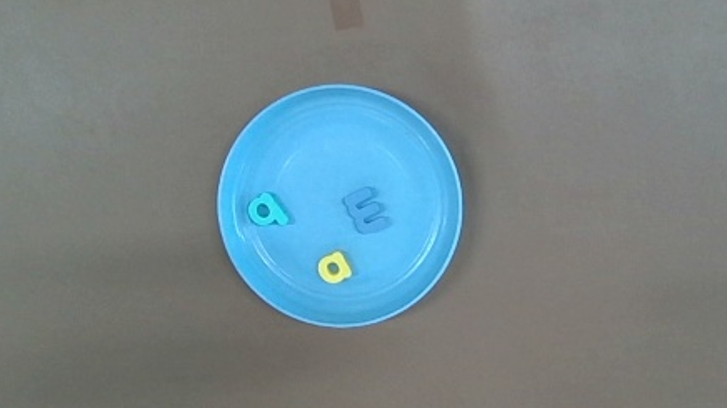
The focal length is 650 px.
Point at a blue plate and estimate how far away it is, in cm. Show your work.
Position in the image: (339, 187)
Edges: (219, 206), (462, 206)
Size in the image = 462 - 219 = 243 px
True size ≈ 19.7 cm
Distance = focal length * true size / size in the image = 650 * 19.7 / 243 = 52.7 cm
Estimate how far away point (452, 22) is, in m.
0.524
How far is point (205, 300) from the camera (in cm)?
55.8
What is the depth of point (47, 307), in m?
0.560
